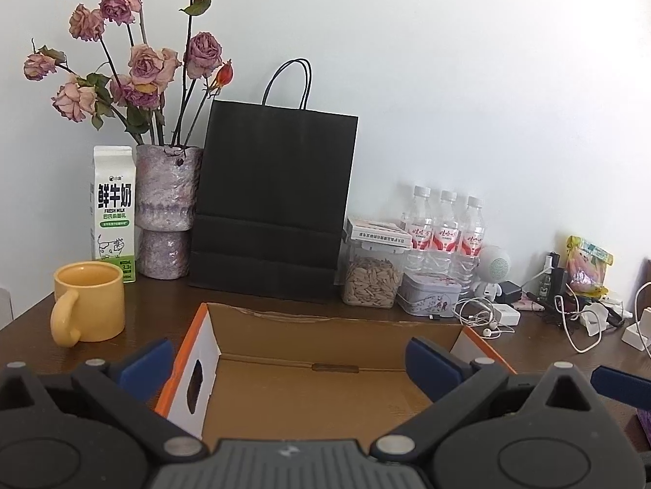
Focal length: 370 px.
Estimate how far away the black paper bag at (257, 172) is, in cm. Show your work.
Real size ≈ 24.3 cm
Edge pixels: (202, 165), (348, 186)
Apparent size = √((348 - 202)² + (186 - 165)²) = 148 px
Distance from the camera = focal length · real size / apparent size = 370 · 24.3 / 148 = 60.8 cm
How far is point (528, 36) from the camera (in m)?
0.600
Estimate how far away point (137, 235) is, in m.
0.632
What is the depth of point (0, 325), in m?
0.771
